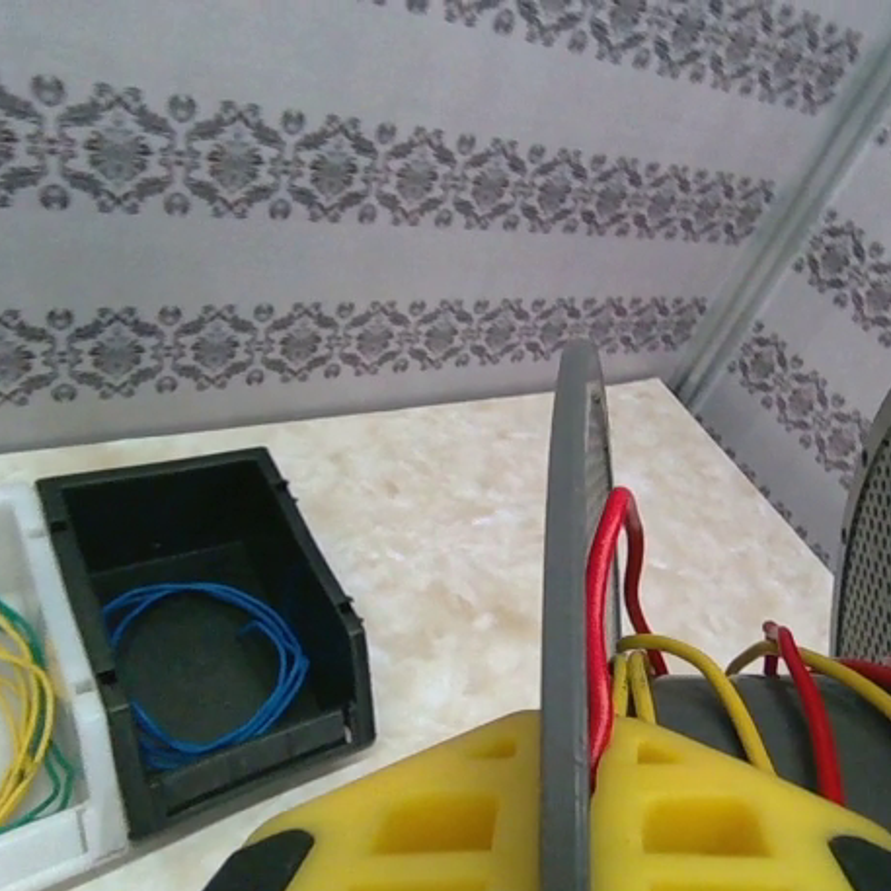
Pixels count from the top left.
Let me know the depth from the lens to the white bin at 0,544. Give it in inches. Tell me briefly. Close to 15.0 inches.
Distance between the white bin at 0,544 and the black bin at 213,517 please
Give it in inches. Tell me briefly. About 4.3 inches, straight-line.
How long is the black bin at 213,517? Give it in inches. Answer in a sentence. It comes to about 7.0 inches.
